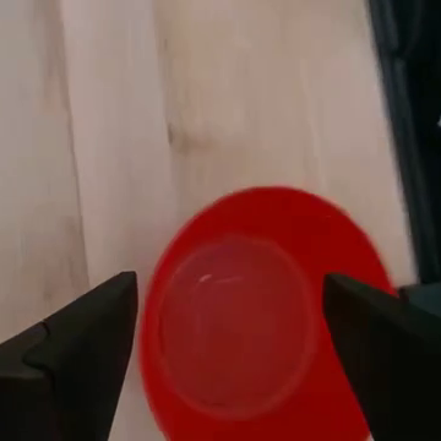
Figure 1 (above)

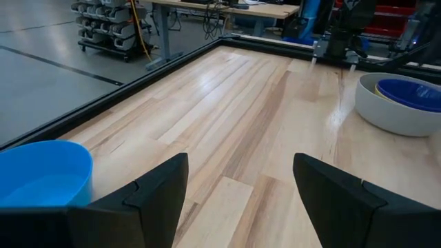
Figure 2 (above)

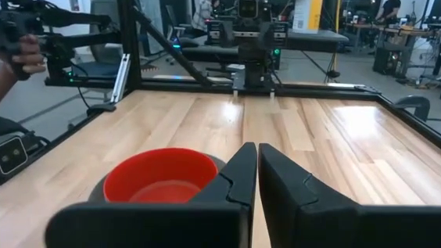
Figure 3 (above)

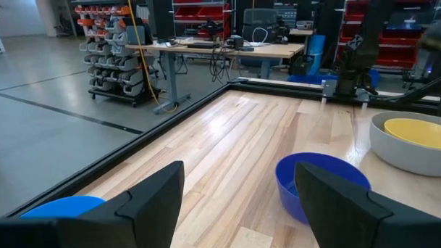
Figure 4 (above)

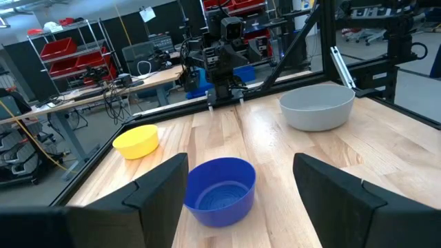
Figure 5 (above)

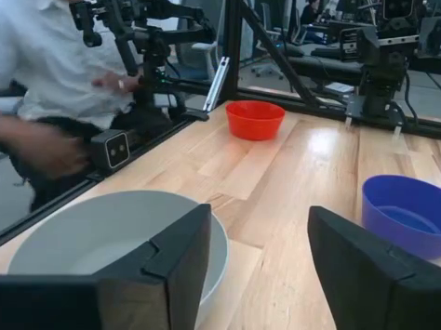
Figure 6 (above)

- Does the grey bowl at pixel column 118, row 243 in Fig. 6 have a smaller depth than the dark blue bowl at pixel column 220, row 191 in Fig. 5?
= yes
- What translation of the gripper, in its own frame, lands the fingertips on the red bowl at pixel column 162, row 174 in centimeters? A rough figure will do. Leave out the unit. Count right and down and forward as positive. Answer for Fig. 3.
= -10, 13, 17
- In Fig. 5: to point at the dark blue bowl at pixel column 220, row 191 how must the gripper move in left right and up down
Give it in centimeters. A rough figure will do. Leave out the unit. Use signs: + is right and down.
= -1, 18
